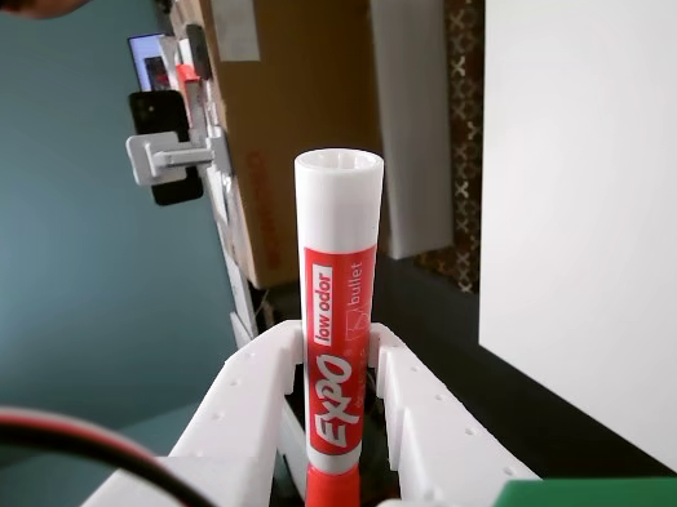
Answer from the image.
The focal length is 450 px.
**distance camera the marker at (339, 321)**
13 cm

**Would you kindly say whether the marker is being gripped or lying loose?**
Gripped between the jaws

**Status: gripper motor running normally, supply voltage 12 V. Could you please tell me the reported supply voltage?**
12 V

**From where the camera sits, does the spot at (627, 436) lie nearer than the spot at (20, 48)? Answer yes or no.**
yes

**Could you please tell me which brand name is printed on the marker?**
EXPO

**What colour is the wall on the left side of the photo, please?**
The wall is a teal blue colour.

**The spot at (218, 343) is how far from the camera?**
349 cm

